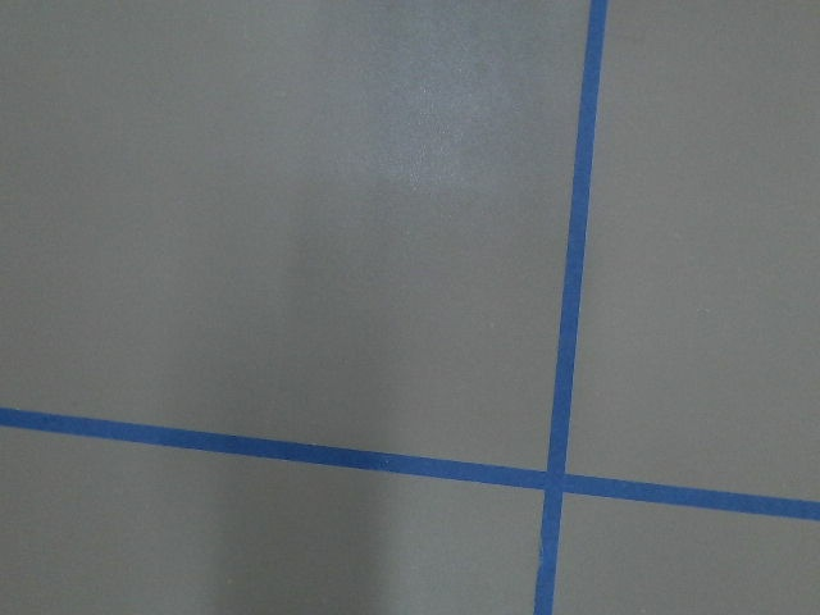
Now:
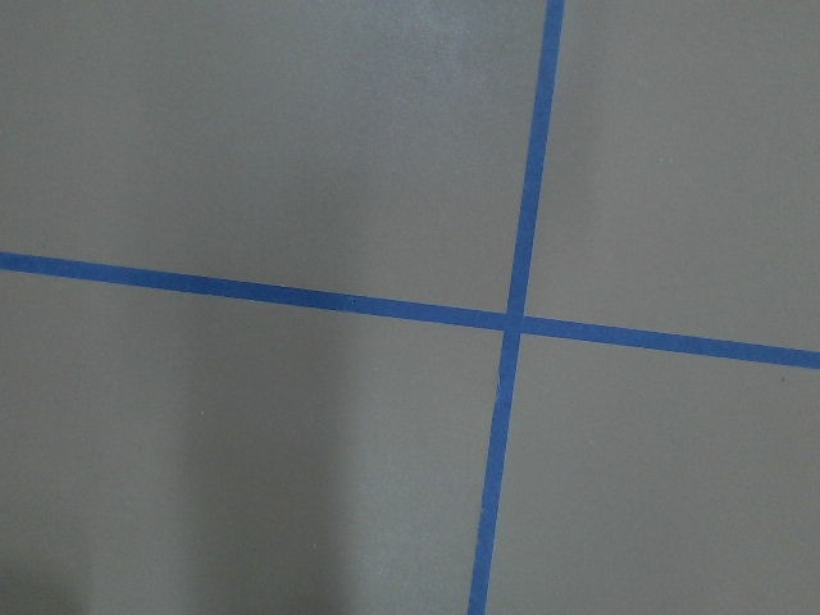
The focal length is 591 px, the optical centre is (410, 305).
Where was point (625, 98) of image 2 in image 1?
[658, 250]
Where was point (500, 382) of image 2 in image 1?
[542, 545]
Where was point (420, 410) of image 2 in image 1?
[459, 577]
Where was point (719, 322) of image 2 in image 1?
[769, 478]
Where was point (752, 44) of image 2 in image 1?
[781, 196]
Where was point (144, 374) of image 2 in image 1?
[169, 539]
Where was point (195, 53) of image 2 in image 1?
[232, 213]
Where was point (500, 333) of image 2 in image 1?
[541, 492]
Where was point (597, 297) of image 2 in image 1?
[640, 453]
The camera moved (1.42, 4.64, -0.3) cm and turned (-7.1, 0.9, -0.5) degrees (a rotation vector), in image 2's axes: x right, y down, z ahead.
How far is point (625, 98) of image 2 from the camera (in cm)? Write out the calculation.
Match in image 1: (658, 250)
Lens distortion: small
Corrected for the turn = (658, 250) rotated by (7.1, -0.9, 0.5) degrees = (653, 178)
Parallax in y = 178 - 98 = 80 px
Pixels from centre = 178 - 305 = -127 px
Depth = (focal length * move down - pixels from centre * move ahead) / parallax = (591 * 4.64 - (-127) * (-0.3)) / 80 = (2742.24 - 38.1) / 80 = 2704.14 / 80 = 33.8 cm
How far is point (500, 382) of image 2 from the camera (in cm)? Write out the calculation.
Match in image 1: (542, 545)
Lens distortion: small
Corrected for the turn = (542, 545) rotated by (7.1, -0.9, 0.5) degrees = (525, 464)
Parallax in y = 464 - 382 = 82 px
Pixels from centre = 464 - 305 = 159 px
Depth = (focal length * move down - pixels from centre * move ahead) / parallax = (591 * 4.64 - 159 * (-0.3)) / 82 = (2742.24 - (-47.7)) / 82 = 2789.94 / 82 = 34.0 cm
